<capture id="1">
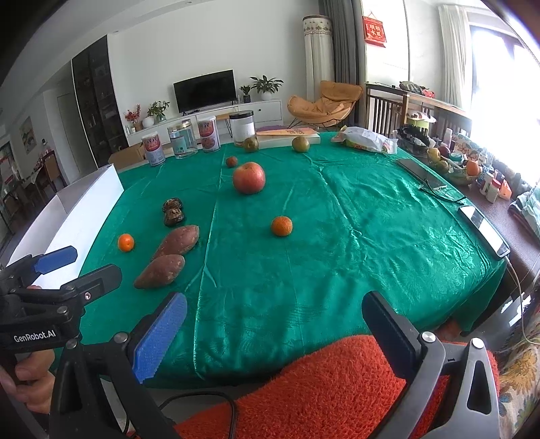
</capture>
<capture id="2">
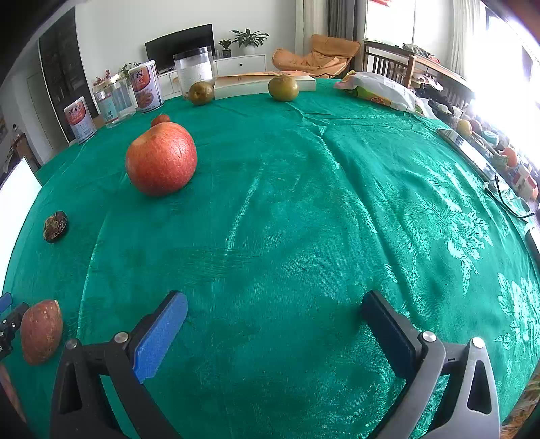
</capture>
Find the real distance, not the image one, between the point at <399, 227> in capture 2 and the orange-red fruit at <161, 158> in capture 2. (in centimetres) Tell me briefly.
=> Around 19.0 cm, point to point.
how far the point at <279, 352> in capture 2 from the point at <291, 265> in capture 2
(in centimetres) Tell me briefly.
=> I'd say 5.3 cm.
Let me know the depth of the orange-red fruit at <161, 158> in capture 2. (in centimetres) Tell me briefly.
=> Estimated at 13.5 cm.
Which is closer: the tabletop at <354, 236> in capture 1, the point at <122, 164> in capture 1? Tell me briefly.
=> The tabletop at <354, 236> in capture 1 sits closer.
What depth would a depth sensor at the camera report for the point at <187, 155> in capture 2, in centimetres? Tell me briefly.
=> Looks like 15.3 cm.
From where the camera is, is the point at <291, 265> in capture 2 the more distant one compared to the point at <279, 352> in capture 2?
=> yes
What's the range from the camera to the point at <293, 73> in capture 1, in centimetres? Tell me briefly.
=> Roughly 235.1 cm from the viewpoint.
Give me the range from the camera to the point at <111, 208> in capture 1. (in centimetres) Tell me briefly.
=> Estimated at 45.0 cm.
